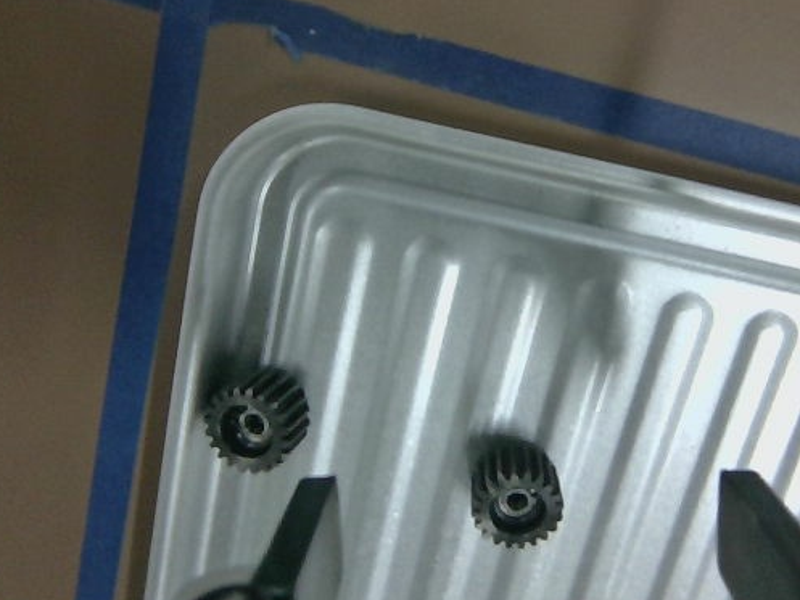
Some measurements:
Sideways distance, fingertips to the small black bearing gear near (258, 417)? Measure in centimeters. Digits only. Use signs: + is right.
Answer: -6.0
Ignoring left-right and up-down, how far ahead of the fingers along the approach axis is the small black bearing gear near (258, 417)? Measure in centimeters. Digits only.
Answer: 1.2
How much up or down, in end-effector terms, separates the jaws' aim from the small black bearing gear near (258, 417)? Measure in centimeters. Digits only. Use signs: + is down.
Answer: -1.4
